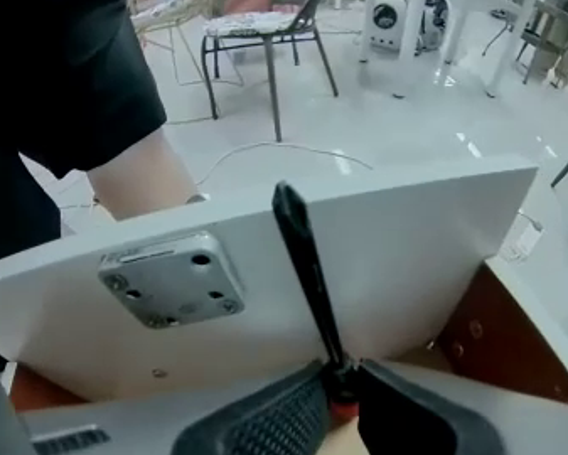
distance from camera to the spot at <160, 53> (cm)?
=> 182.6 centimeters
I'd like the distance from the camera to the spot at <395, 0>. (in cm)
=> 121.8 centimeters
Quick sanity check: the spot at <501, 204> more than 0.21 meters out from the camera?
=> no
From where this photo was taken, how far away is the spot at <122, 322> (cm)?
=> 10.0 centimeters
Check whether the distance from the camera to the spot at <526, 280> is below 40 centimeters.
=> no
